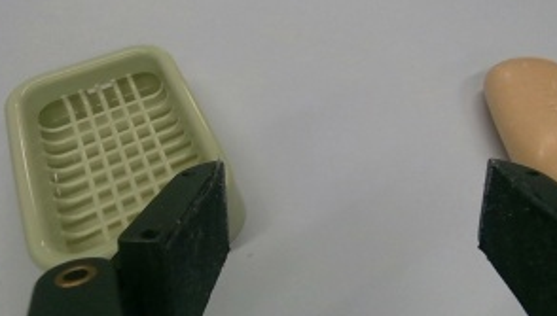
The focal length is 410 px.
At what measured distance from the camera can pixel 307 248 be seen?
0.620ft

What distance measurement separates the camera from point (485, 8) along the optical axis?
29.1cm

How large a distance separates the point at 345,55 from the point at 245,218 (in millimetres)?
132

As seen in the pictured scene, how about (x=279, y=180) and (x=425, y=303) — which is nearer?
(x=425, y=303)

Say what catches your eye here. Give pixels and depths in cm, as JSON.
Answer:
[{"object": "dish", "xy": [114, 152], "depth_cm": 20.9}, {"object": "soap", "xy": [554, 125], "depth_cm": 19.4}]

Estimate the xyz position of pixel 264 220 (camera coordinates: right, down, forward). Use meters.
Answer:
(-0.006, 0.030, 0.200)

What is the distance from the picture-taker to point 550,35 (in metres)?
0.270

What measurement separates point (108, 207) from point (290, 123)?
0.339 ft

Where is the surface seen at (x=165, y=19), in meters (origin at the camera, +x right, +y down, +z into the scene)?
(-0.080, -0.099, 0.303)

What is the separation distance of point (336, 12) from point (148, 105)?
151 millimetres

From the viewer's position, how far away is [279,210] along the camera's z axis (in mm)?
202

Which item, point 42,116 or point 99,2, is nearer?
point 42,116

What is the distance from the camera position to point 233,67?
268mm

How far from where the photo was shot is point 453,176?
20.7 cm

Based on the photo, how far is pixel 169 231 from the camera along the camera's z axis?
0.234 ft

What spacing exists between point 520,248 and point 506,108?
0.155 metres

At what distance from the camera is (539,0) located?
293 millimetres
